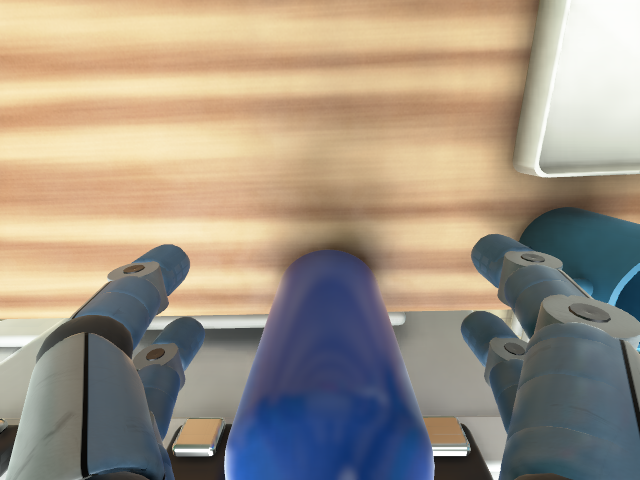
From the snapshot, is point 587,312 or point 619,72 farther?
point 619,72

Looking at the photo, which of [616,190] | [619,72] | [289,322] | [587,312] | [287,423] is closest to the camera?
[587,312]

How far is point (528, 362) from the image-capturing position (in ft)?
0.200

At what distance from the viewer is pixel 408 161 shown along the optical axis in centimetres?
22.7

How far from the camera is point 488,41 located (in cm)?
19.9

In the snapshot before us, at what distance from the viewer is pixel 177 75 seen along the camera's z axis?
0.211m

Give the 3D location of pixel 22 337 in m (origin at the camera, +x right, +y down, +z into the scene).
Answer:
(-0.908, 0.298, 0.901)

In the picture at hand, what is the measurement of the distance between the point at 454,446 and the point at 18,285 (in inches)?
15.81

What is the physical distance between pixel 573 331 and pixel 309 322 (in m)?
0.111

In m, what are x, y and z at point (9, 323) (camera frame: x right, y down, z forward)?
(-1.021, 0.275, 0.971)

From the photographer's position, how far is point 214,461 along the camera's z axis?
0.759 feet

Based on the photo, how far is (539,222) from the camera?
229 millimetres

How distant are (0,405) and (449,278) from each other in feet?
1.598

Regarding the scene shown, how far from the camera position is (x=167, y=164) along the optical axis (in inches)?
9.14

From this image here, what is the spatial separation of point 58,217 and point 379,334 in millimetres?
278

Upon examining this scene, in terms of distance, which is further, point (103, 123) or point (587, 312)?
point (103, 123)

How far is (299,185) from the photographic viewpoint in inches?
9.25

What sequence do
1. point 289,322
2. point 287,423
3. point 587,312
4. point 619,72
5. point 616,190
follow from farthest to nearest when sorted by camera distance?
point 616,190, point 619,72, point 289,322, point 287,423, point 587,312

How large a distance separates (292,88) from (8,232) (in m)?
0.273

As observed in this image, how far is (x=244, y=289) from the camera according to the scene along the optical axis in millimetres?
268

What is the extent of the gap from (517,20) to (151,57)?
250 mm

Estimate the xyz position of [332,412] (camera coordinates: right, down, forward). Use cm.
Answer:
(0.4, 6.2, 10.6)

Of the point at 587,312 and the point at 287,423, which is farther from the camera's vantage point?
the point at 287,423
